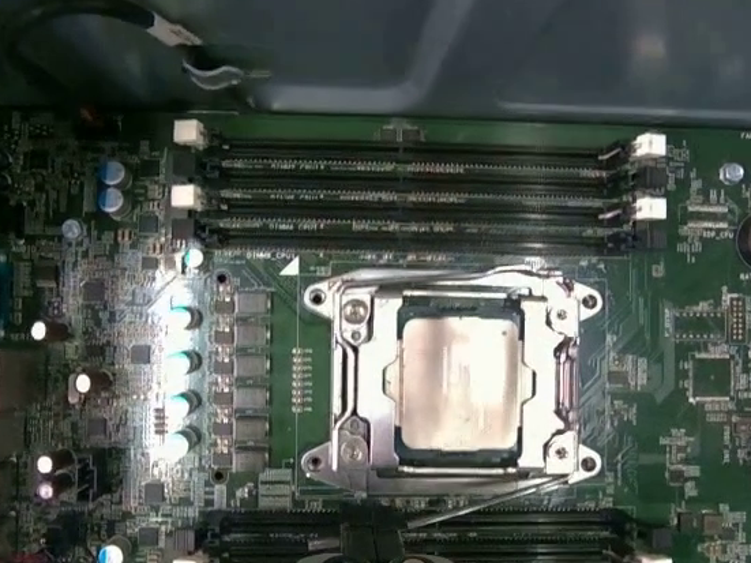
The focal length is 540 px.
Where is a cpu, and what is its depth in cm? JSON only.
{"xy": [460, 385], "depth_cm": 17.9}
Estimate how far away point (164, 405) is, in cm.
18.2
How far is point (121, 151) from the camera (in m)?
0.184
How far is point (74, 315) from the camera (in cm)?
18.2
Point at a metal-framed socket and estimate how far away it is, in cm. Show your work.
Location: (346, 385)
Edge pixels: (333, 381), (577, 383)
Span in pixels = √((577 - 333)² + (383 - 381)²) = 244 px
Real span ≈ 8.3 cm
Distance = focal length × real span / span in pixels = 540 × 8.3 / 244 = 18.4 cm
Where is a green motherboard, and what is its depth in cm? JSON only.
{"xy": [270, 355], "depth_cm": 18.4}
